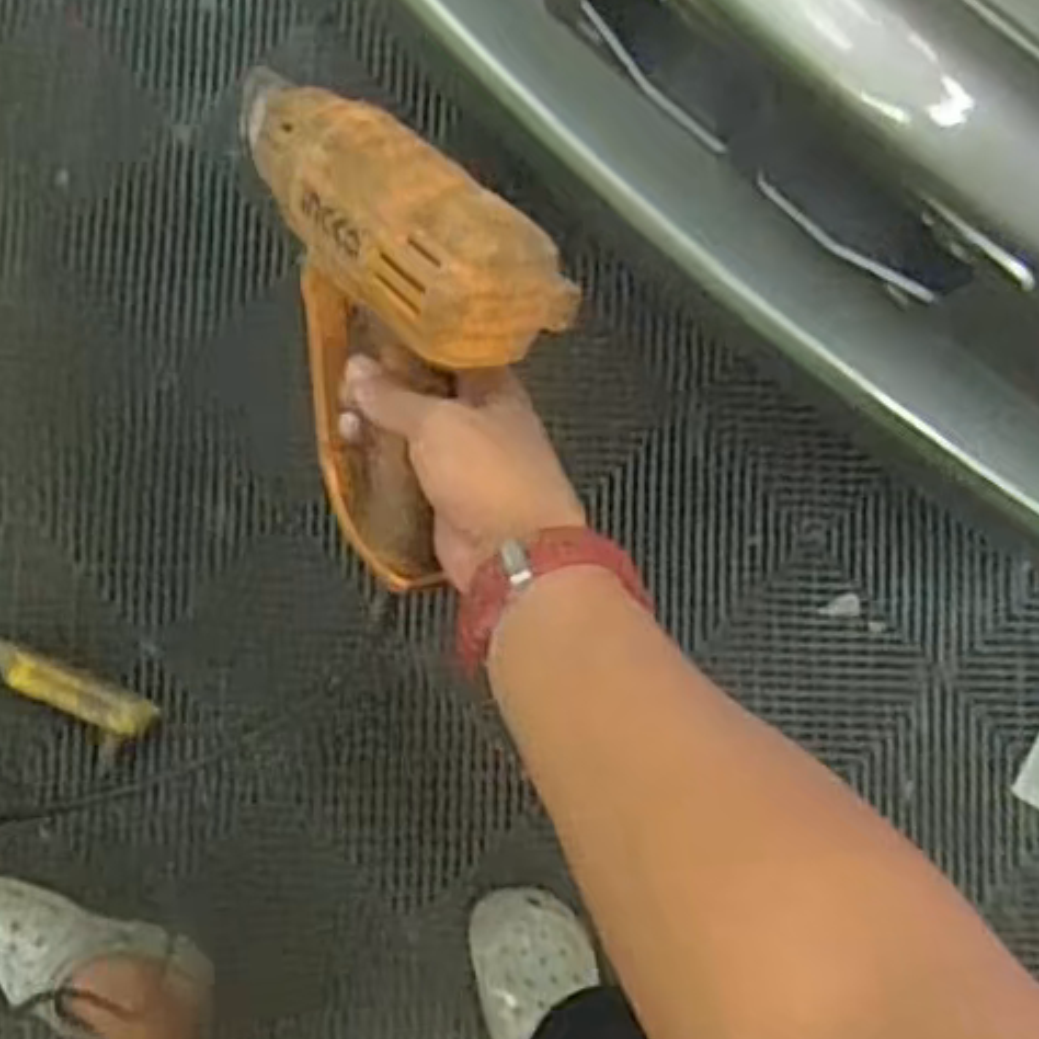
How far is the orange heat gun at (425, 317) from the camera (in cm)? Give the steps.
Edge pixels: (275, 73), (396, 591)
True size ≈ 26.4 cm
Apparent size = √((396 - 275)² + (591 - 73)²) = 532 px
Focal length ≈ 1260 px
Distance from the camera = focal length × true size / apparent size = 1260 × 26.4 / 532 = 62.5 cm
